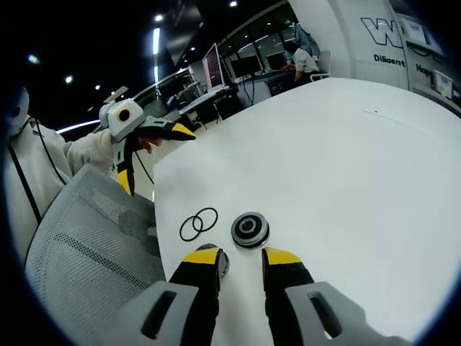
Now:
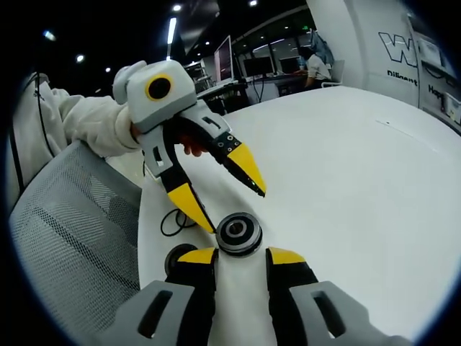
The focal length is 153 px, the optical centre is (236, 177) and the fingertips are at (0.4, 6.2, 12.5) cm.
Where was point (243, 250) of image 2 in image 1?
[255, 242]
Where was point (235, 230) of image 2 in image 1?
[246, 227]
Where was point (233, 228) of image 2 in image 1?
[244, 226]
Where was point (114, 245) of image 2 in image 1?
[137, 257]
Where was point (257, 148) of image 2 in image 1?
[254, 151]
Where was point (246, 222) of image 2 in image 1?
[255, 220]
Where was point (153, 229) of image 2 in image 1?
[172, 237]
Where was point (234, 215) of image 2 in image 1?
[245, 215]
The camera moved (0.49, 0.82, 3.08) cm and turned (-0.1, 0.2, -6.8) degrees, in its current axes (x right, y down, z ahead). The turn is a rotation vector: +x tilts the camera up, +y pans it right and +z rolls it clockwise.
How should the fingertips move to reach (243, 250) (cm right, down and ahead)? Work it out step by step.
Same point in image 1: (255, 242)
Lens distortion: small
With the camera's turn undone = (255, 242) rotated by (0.1, -0.2, 6.8) degrees = (247, 243)
Shift in y = 243 - 250 = -7 px, too small to triangulate
Estimated depth ≈ 11.9 cm
Right of the camera ≈ 0.6 cm
Down from the camera ≈ 6.2 cm
From the fingertips = (right, down, depth) - fingertips = (0.6, 6.2, 11.9) - (0.4, 6.2, 12.5) = (0.2, 0.0, -0.6) cm
Between the fingers? yes
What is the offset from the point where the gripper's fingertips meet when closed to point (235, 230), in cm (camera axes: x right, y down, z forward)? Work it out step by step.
Same point in image 1: (246, 227)
Lens distortion: small
With the camera's turn undone = (246, 227) rotated by (0.1, -0.2, 6.8) degrees = (239, 227)
Shift in x = 239 - 235 = 4 px, too small to triangulate
Estimated depth ≈ 13.2 cm
Right of the camera ≈ -0.2 cm
Down from the camera ≈ 4.8 cm
From the fingertips = (right, down, depth) - fingertips = (-0.2, 4.8, 13.2) - (0.4, 6.2, 12.5) = (-0.6, -1.4, 0.7) cm
Between the fingers? maybe
